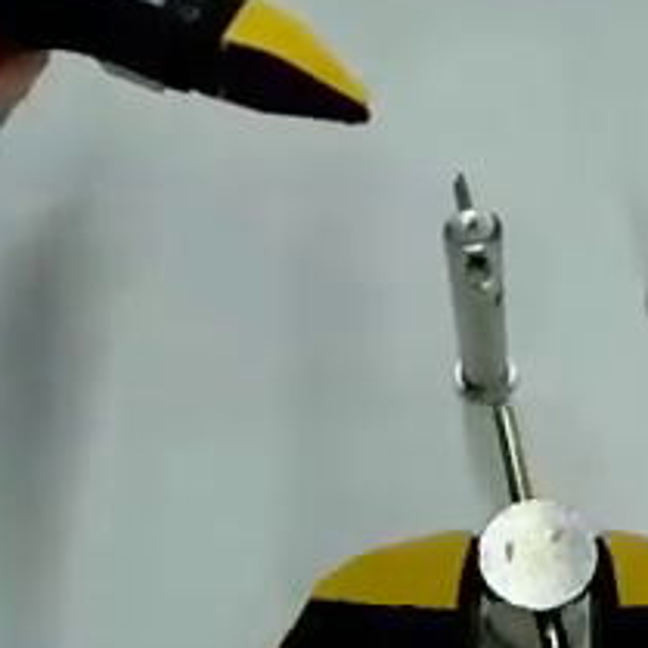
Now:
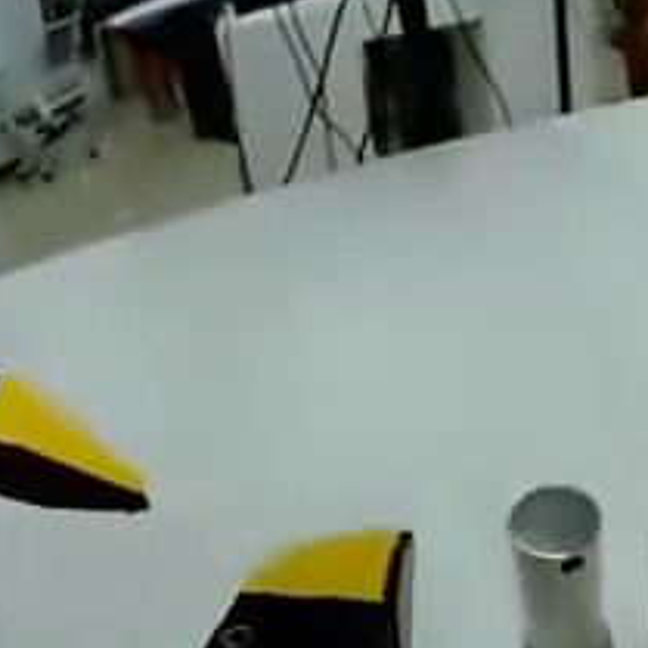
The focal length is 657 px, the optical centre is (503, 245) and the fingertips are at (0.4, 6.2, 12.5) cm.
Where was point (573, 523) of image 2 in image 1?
out of view
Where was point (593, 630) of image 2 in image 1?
out of view
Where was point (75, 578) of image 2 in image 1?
[240, 207]
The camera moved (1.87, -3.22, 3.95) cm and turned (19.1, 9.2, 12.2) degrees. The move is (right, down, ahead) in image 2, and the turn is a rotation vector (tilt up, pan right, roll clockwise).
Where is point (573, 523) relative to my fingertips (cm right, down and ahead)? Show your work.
In image 1: out of view, so can't triangulate
Estimated depth ≈ 12.5 cm
Right of the camera ≈ 1.4 cm
Down from the camera ≈ 5.7 cm
Offset = (right, down, depth) − fingertips = (1.4, 5.7, 12.5) − (0.4, 6.2, 12.5) = (1.0, -0.5, 0.0) cm
Between the fingers? yes
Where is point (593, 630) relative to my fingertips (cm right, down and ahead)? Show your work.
In image 1: out of view, so can't triangulate
Estimated depth ≈ 13.9 cm
Right of the camera ≈ 2.2 cm
Down from the camera ≈ 9.4 cm
Offset = (right, down, depth) − fingertips = (2.2, 9.4, 13.9) − (0.4, 6.2, 12.5) = (1.8, 3.2, 1.4) cm
Between the fingers? no
